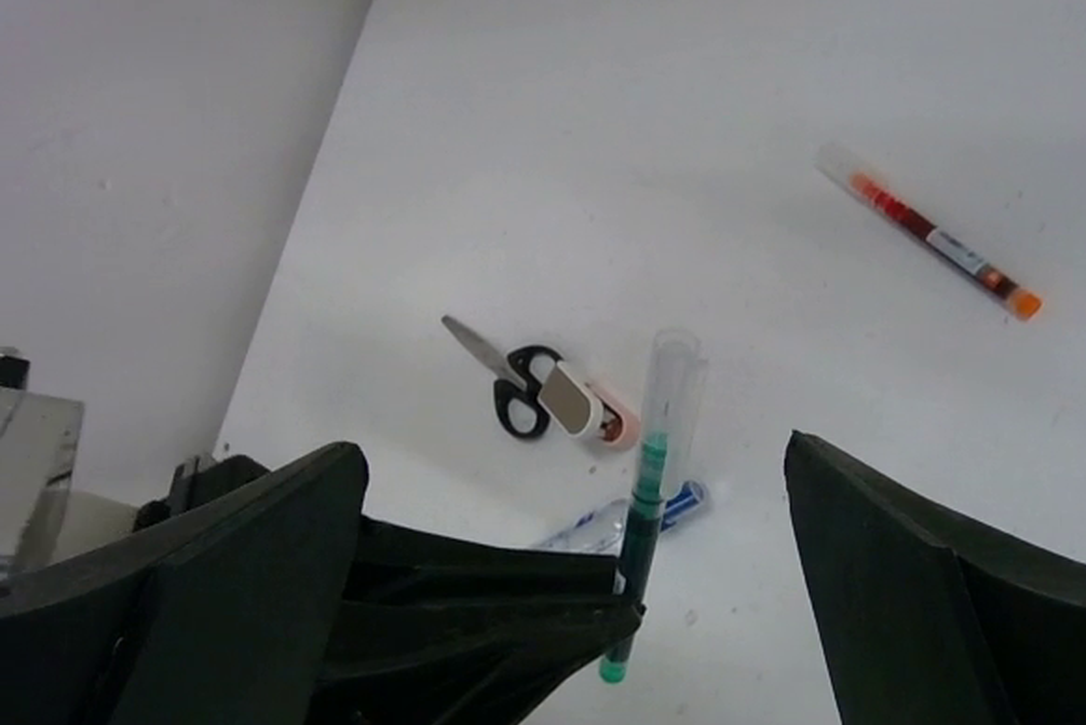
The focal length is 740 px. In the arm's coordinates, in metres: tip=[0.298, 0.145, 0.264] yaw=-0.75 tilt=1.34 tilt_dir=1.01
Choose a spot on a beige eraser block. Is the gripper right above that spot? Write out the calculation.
Beige eraser block: pixel (569, 399)
Going straight down, the gripper lands at: (931, 562)
Gap right in the picture ≈ -0.175 m
Gap up in the picture ≈ 0.105 m
Picture right, in the arm's axes = (cos(yaw), sin(yaw)) = (cos(-0.75), sin(-0.75)) = (0.732, -0.682)
Picture up, in the arm's axes = (-sin(yaw), cos(yaw)) = (0.682, 0.732)
Move = gap right · picture right + gap up · picture up = -0.175 · (0.732, -0.682) + 0.105 · (0.682, 0.732) = (-0.056, 0.196) m
Target = tip + move = (0.298, 0.145) + (-0.056, 0.196) = (0.242, 0.341) m
Distance to move = √((-0.056)² + 0.196²) = 0.204 m
Lined up (within 0.02 m)? 0.204 ≥ 0.02, so no
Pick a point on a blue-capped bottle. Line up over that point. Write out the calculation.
Blue-capped bottle: pixel (593, 530)
Going straight down, the gripper lands at: (931, 562)
Gap right in the picture ≈ -0.179 m
Gap up in the picture ≈ 0.034 m
Picture right, in the arm's axes = (cos(yaw), sin(yaw)) = (cos(-0.75), sin(-0.75)) = (0.732, -0.682)
Picture up, in the arm's axes = (-sin(yaw), cos(yaw)) = (0.682, 0.732)
Move = gap right · picture right + gap up · picture up = -0.179 · (0.732, -0.682) + 0.034 · (0.682, 0.732) = (-0.108, 0.147) m
Target = tip + move = (0.298, 0.145) + (-0.108, 0.147) = (0.190, 0.292) m
Distance to move = √((-0.108)² + 0.147²) = 0.182 m
Lined up to begin with (within 0.02 m)? 0.182 ≥ 0.02, so no
